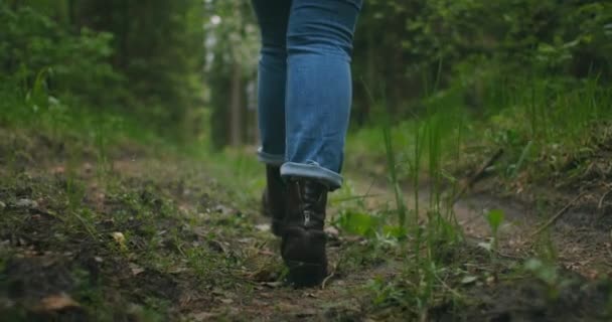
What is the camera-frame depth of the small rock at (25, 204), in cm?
164.6
